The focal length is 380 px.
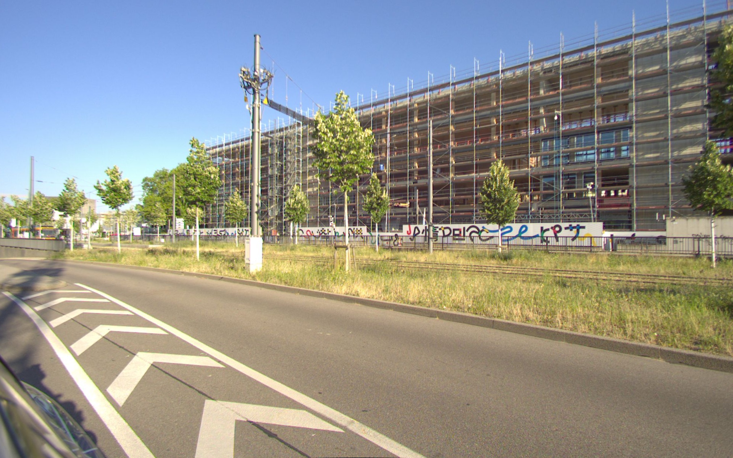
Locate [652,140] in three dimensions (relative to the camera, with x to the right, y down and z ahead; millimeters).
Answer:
(26401, -7706, 34526)

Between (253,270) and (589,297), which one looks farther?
(253,270)

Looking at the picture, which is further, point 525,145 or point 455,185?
point 455,185

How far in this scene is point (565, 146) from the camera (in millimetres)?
40918

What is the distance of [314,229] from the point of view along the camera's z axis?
5951 centimetres

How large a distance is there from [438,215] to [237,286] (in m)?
39.5

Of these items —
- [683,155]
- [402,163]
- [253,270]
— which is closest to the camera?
[253,270]

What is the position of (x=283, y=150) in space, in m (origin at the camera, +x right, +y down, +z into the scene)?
(-13.22, -12.78, 65.31)

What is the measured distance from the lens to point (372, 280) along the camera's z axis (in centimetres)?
1125

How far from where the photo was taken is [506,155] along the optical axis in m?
49.5

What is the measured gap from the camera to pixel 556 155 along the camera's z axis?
39.1m

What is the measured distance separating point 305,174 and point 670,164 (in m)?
48.5

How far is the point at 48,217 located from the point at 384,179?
39.1m

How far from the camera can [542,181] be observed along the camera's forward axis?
1651 inches

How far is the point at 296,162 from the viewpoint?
64819 millimetres

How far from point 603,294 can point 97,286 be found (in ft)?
45.4

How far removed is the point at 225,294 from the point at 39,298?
4366 mm

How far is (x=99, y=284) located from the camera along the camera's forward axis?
1174 cm

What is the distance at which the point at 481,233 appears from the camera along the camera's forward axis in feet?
127

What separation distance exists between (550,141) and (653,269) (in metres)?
27.9

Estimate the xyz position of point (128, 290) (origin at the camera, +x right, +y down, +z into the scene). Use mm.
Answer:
(-6352, 1663, 10391)

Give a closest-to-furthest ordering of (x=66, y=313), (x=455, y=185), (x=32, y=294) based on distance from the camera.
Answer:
(x=66, y=313)
(x=32, y=294)
(x=455, y=185)

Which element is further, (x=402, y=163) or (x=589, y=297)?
(x=402, y=163)
